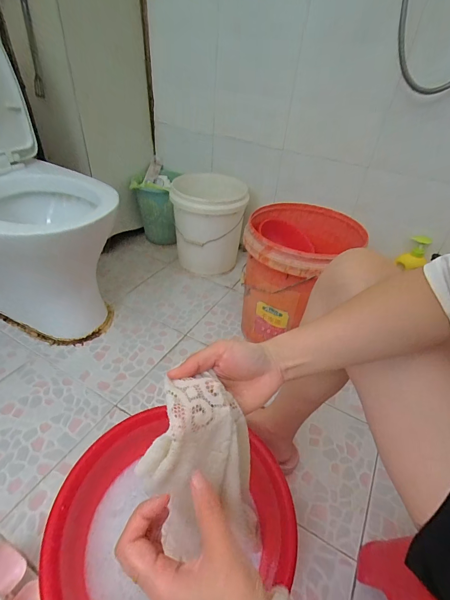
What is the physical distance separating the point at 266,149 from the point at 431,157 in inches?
20.90

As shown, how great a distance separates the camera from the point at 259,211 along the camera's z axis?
2.838ft

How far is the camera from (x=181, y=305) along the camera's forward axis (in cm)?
110.5

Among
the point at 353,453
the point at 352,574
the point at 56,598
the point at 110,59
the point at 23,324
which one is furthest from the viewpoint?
the point at 110,59

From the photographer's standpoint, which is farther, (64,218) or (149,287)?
(149,287)

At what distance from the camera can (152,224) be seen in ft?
4.125

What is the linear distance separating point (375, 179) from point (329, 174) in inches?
5.93

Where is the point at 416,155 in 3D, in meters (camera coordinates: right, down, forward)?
(0.562, -0.424, 0.913)

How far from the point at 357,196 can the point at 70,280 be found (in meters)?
0.948

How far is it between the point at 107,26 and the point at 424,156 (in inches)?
41.00

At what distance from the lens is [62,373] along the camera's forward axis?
31.98 inches

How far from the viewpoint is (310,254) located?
68.8 cm

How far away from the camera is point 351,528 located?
23.41 inches

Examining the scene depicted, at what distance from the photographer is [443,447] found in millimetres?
359

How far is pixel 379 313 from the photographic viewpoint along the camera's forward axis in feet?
1.106

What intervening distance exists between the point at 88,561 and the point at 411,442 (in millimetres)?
519

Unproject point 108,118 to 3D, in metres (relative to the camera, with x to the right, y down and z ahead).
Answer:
(-0.481, -0.752, 1.283)

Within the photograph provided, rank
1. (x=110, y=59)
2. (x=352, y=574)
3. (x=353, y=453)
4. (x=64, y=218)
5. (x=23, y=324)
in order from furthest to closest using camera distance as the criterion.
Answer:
(x=110, y=59), (x=23, y=324), (x=64, y=218), (x=353, y=453), (x=352, y=574)

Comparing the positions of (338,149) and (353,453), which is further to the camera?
(338,149)

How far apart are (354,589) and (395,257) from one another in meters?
0.897

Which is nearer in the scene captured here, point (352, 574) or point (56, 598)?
point (56, 598)

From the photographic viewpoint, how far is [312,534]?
58.5 cm

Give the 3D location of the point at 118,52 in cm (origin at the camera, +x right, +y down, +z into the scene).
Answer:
(-35.7, -82.6, 103.6)
